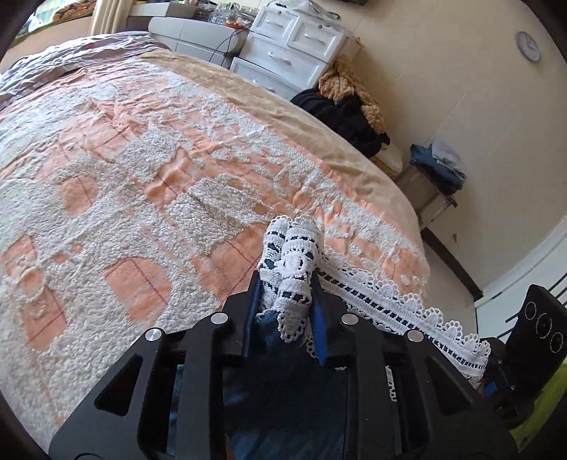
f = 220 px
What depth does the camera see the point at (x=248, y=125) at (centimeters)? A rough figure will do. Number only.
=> 32
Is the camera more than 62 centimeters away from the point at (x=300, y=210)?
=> no
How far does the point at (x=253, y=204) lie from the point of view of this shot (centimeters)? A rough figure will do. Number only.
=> 22
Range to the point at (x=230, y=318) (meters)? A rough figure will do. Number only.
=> 0.07
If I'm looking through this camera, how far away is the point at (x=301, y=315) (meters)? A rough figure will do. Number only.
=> 0.09
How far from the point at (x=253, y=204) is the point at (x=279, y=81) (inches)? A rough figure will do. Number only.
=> 44
